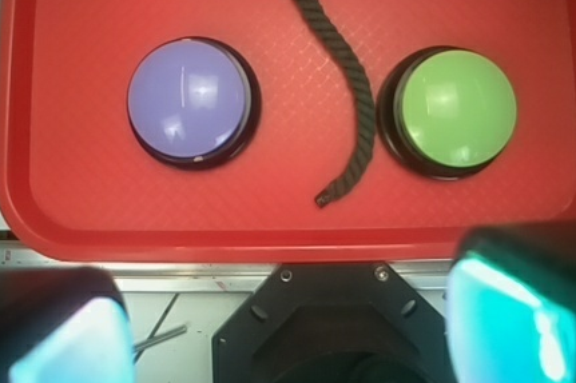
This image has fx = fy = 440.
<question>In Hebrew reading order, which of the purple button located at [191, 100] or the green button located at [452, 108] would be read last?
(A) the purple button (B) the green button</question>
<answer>A</answer>
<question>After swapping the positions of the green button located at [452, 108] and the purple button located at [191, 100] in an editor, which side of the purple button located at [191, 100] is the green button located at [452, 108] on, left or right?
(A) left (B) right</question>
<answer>A</answer>
